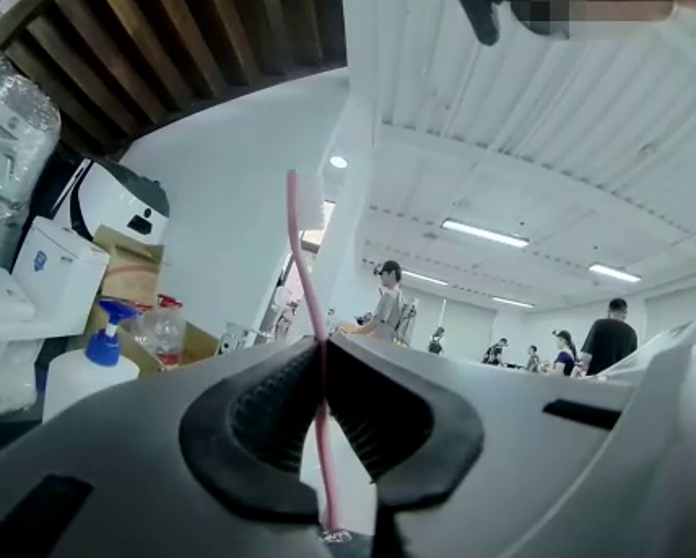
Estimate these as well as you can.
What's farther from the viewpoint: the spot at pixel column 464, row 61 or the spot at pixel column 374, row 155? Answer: The spot at pixel column 374, row 155
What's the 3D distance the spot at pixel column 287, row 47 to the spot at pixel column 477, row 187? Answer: 2.45 metres
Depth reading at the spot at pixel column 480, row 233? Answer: 2.85 metres
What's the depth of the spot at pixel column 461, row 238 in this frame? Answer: 3.78 metres
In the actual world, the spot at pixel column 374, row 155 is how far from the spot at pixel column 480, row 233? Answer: 1.63 metres
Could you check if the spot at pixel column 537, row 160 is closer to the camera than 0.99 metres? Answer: No
